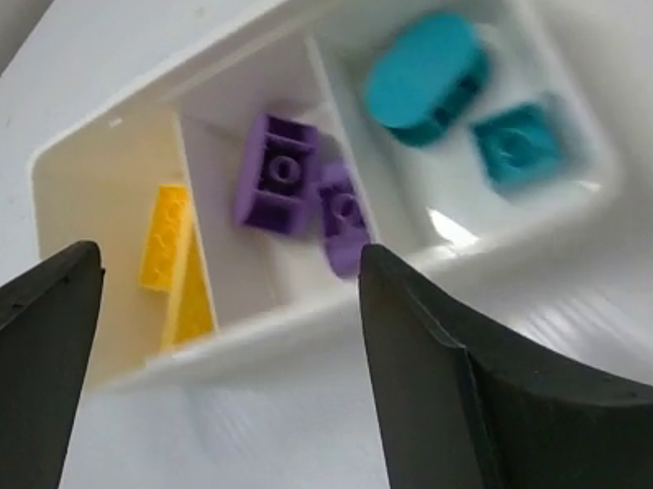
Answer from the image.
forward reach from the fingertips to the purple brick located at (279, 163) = 13.7 centimetres
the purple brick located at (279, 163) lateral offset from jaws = 1.9 centimetres to the right
